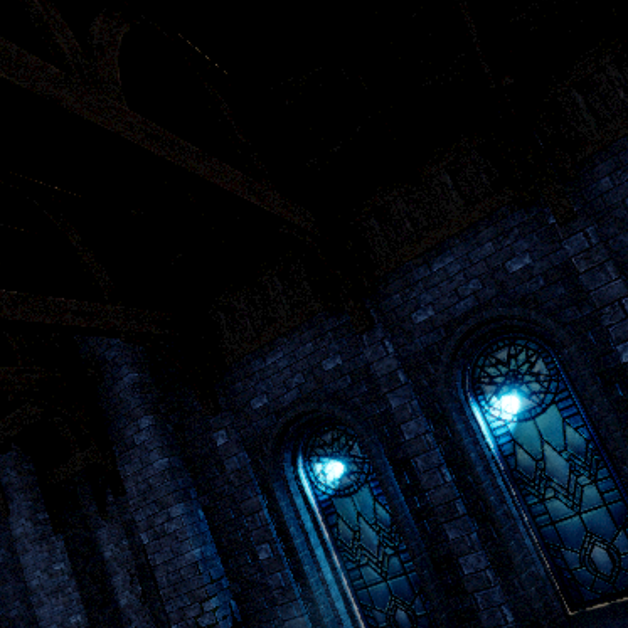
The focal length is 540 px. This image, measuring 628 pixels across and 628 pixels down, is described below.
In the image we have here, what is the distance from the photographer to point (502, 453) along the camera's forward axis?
7.10 m

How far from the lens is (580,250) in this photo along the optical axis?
6.53 metres

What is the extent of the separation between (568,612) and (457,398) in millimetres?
3148

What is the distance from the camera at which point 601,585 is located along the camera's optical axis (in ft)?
20.7

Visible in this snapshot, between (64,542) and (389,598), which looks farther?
(64,542)

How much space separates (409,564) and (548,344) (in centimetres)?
378

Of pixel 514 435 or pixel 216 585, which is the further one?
pixel 216 585

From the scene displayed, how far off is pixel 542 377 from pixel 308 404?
10.9ft

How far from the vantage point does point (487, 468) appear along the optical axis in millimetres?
6748

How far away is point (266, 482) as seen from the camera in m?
8.40

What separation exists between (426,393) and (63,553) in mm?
13078

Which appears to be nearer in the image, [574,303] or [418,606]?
[574,303]

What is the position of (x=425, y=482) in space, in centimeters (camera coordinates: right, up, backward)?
(155, -236, -712)

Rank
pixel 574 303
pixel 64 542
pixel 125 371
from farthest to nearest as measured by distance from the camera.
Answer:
pixel 64 542
pixel 125 371
pixel 574 303

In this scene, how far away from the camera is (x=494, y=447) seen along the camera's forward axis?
7.16 m

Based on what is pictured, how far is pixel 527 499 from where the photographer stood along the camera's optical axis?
6.87 m

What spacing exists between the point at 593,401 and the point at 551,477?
1300 mm

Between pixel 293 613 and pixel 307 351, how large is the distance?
404cm

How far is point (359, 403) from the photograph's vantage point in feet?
25.5

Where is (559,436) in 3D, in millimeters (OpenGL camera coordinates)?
(3286, -1662, -6775)

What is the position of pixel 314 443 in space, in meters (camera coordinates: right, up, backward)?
(0.02, -2.13, -8.51)

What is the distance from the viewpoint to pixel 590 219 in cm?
653

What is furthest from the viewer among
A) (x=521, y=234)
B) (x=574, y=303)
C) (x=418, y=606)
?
(x=418, y=606)
